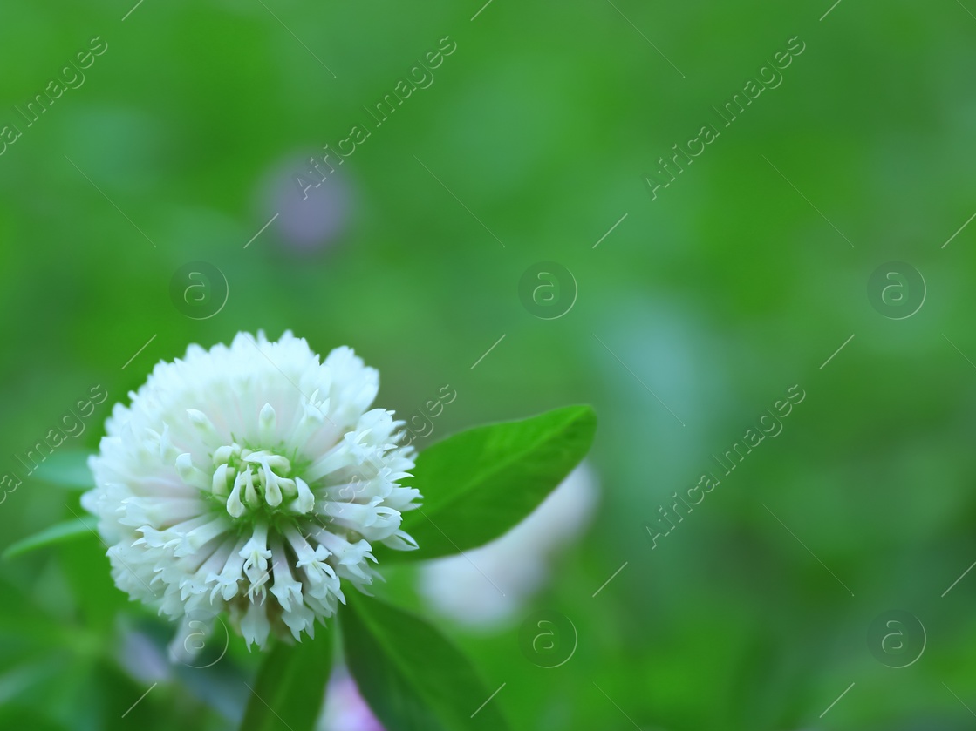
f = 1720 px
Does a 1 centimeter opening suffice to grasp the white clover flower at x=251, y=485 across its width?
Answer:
No.
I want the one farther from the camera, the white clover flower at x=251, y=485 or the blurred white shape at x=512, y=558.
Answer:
blurred white shape
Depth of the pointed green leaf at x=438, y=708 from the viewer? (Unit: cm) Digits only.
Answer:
14.2
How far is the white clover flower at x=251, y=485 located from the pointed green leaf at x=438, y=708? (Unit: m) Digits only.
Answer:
0.026
